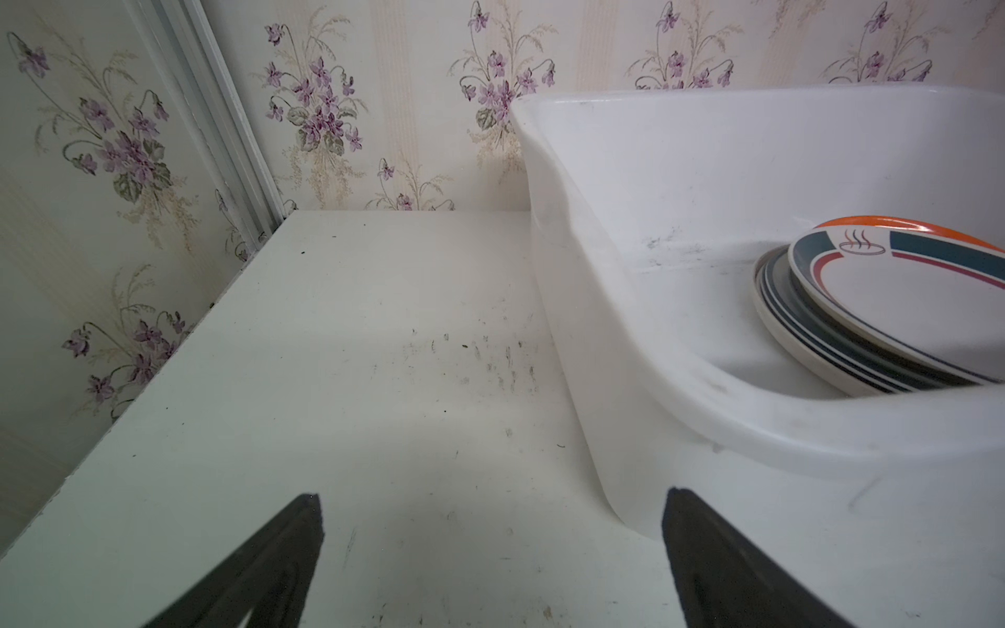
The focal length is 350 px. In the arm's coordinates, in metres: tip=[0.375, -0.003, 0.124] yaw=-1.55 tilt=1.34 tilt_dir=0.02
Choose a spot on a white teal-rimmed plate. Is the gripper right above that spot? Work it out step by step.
White teal-rimmed plate: pixel (905, 280)
Going straight down, the gripper lands at: (503, 618)
Error right in the picture ≈ 0.316 m
Error up in the picture ≈ 0.179 m
Picture right, in the arm's axes = (cos(yaw), sin(yaw)) = (cos(-1.55), sin(-1.55)) = (0.021, -1.000)
Picture up, in the arm's axes = (-sin(yaw), cos(yaw)) = (1.000, 0.021)
Move = error right × picture right + error up × picture up = 0.316 × (0.021, -1.000) + 0.179 × (1.000, 0.021) = (0.186, -0.312) m
Goal = tip + move = (0.375, -0.003) + (0.186, -0.312) = (0.561, -0.315) m
Length of the move = √(0.186² + (-0.312)²) = 0.363 m
Lined up (within 0.02 m)? 0.363 ≥ 0.02, so no
